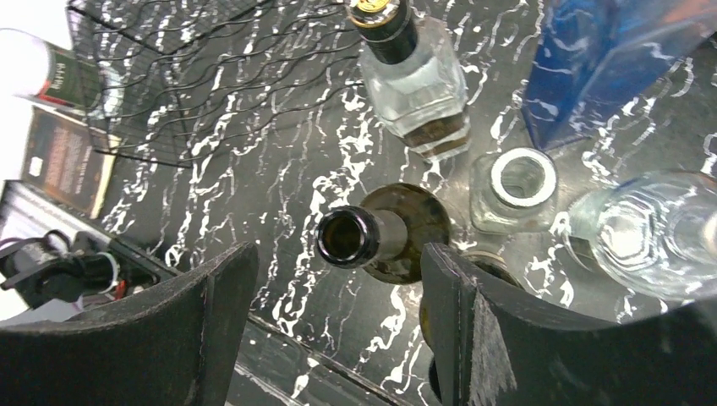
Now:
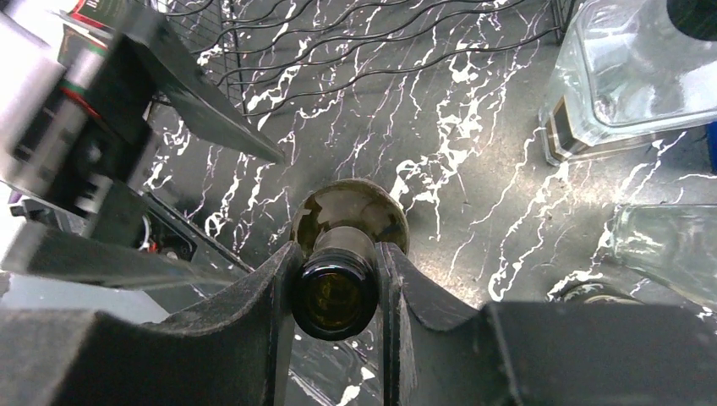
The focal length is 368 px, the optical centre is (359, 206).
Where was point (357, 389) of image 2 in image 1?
[306, 378]
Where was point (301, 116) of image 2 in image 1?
[235, 154]
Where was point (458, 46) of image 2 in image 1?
[346, 83]
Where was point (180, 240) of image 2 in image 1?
[145, 275]
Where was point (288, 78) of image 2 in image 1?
[222, 125]
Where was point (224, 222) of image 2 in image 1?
[182, 252]
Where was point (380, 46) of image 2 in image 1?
[290, 91]
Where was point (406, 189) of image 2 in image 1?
[323, 200]
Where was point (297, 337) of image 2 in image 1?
[251, 341]
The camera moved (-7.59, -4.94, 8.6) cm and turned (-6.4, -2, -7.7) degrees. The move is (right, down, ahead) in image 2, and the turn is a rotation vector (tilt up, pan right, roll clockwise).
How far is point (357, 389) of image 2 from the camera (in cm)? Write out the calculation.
Same point in image 1: (306, 378)
Lens distortion: small
Corrected for the turn = (306, 378) rotated by (6.4, 2, 7.7) degrees = (302, 322)
Disparity in y = 322 - 389 = -67 px
Pixels from centre = 322 - 206 = 116 px
Depth = (focal length · move down - pixels from centre · move ahead) / disparity = (368 · (-4.94) - 116 · 8.6) / (-67) = (-1817.92 - 997.6) / (-67) = -2815.52 / (-67) = 42.0 cm
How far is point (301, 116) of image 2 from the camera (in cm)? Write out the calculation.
Same point in image 1: (235, 154)
Lens distortion: small
Corrected for the turn = (235, 154) rotated by (6.4, 2, 7.7) degrees = (257, 96)
Disparity in x = 257 - 301 = -44 px
Pixels from centre = 257 - 359 = -102 px
Depth = (focal length · move right - pixels from centre · move ahead) / disparity = (368 · (-7.59) - (-102) · 8.6) / (-44) = (-2793.12 - (-877.2)) / (-44) = -1915.92 / (-44) = 43.5 cm
